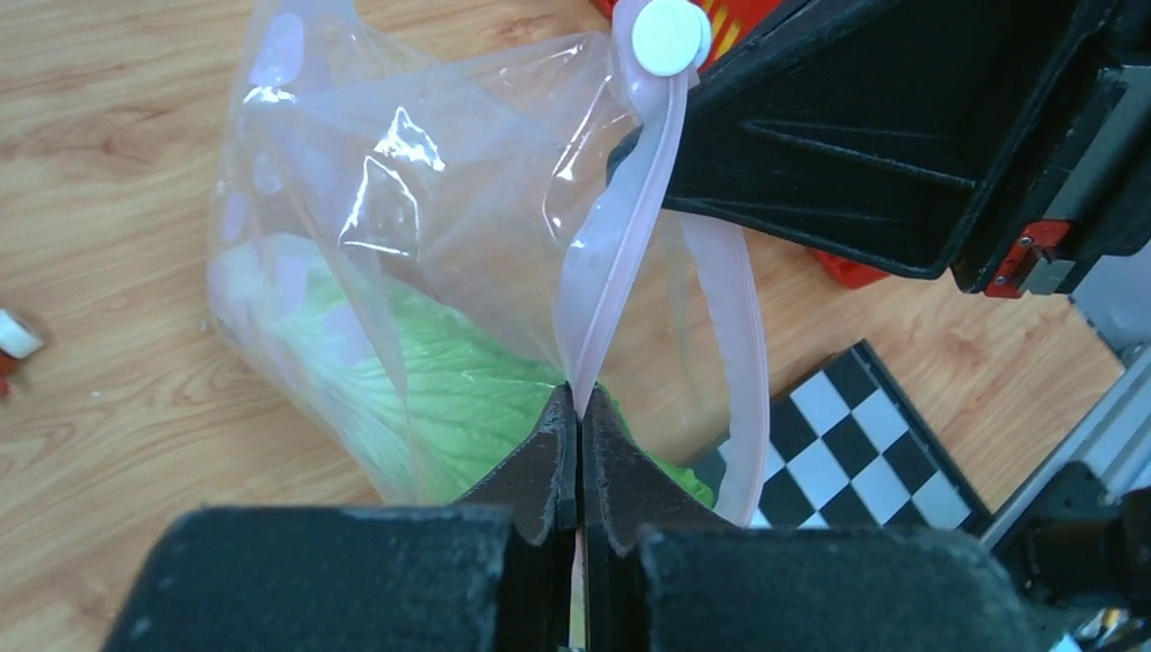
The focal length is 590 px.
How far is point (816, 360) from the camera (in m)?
0.472
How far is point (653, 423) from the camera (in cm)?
41.5
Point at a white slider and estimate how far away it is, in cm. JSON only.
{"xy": [669, 34], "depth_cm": 12.7}
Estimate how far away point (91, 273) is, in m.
0.350
